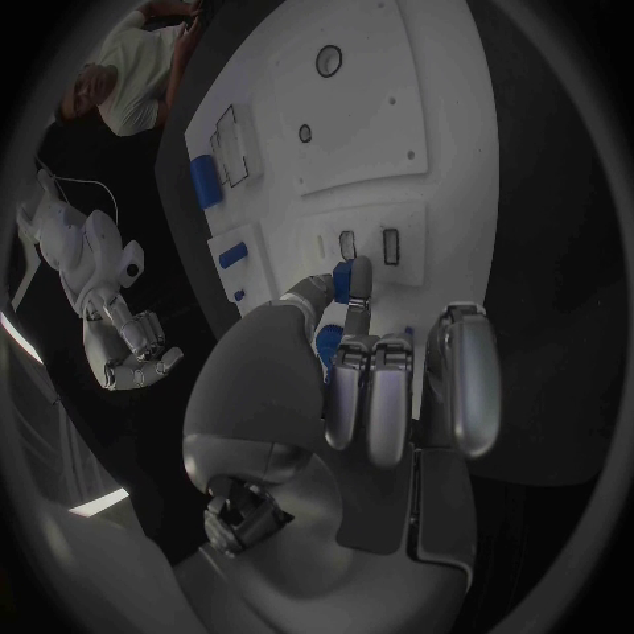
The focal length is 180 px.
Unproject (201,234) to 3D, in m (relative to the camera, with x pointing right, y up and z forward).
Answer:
(-0.237, 0.134, 0.303)

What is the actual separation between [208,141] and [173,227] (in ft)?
1.101

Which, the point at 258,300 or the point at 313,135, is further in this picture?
the point at 258,300

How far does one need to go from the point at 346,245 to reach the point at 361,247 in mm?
13

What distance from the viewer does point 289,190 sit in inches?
6.07

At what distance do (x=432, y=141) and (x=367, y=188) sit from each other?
5.4 centimetres

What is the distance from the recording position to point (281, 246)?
192 mm

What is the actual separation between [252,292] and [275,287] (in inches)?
1.66

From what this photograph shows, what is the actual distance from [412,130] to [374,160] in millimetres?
31

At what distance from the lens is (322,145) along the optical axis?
11.2 cm

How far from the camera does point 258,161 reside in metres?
0.150

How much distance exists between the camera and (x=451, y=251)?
0.343ft

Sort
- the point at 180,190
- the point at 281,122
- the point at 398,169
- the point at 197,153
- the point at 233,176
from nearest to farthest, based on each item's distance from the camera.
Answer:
the point at 398,169, the point at 281,122, the point at 233,176, the point at 197,153, the point at 180,190

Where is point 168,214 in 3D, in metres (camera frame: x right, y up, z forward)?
(-0.434, 0.238, 0.378)

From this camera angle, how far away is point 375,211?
117mm

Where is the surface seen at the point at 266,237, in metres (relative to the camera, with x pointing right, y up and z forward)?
(-0.063, 0.076, 0.199)

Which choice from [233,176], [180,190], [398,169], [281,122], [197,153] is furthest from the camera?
[180,190]

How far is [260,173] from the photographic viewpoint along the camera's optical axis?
0.515 feet

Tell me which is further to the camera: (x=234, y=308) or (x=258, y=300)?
(x=234, y=308)

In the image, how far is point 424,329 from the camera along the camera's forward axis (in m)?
0.143

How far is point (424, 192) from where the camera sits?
98mm

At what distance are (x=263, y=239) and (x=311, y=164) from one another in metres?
0.102

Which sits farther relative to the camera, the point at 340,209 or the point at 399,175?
the point at 340,209
